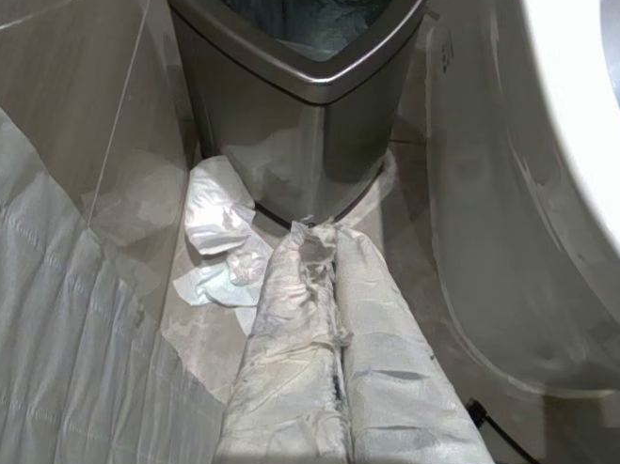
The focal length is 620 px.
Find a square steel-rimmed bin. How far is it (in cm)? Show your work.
Location: (286, 117)
Edge pixels: (189, 78), (404, 78)
Size in the image = 404 - 189 = 215 px
Physical size: about 21.4 cm
Distance = focal length * physical size / size in the image = 620 * 21.4 / 215 = 61.7 cm
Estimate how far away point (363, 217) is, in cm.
78.8
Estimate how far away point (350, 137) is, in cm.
62.2
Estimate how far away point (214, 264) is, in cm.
75.5
